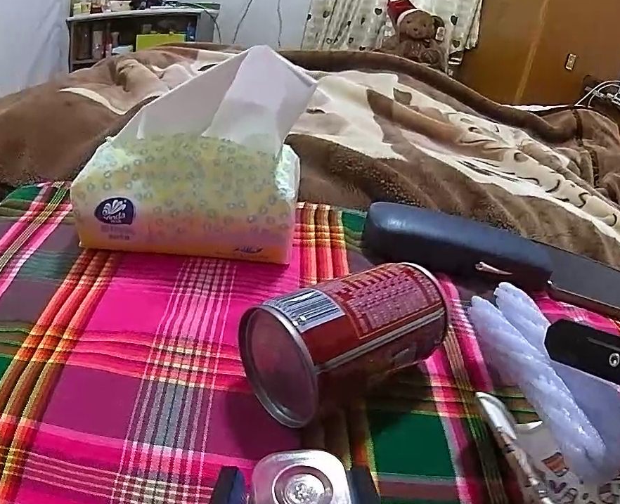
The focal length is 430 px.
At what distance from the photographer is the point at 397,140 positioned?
782mm

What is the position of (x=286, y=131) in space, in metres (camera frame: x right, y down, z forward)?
(-0.014, -0.075, 0.262)

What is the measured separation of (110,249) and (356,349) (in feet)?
0.57

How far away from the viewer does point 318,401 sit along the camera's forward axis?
0.472 feet

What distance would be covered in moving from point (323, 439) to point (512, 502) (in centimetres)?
8.9

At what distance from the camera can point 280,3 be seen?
2231mm

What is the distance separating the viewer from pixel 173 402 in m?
0.17

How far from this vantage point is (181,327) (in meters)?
0.20

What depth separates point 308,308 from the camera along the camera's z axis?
0.16 meters

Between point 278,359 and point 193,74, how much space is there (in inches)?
43.95

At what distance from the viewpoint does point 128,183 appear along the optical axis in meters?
0.23

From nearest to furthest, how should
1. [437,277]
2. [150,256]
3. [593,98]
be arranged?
[150,256] < [437,277] < [593,98]

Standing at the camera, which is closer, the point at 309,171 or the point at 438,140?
the point at 309,171

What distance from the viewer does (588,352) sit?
5.19 inches

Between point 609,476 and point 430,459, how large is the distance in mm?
78

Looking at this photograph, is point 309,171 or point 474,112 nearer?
point 309,171

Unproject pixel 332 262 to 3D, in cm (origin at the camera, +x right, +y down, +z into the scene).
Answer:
(1.4, 0.7, 27.7)

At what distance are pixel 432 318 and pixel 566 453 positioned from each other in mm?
80

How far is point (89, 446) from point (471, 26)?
2.67m

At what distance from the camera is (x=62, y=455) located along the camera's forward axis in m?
0.13

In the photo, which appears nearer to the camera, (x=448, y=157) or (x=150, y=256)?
(x=150, y=256)

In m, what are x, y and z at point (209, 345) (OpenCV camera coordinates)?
(-0.047, 0.043, 0.196)

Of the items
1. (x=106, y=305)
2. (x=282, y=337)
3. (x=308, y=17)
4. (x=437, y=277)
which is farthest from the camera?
(x=308, y=17)
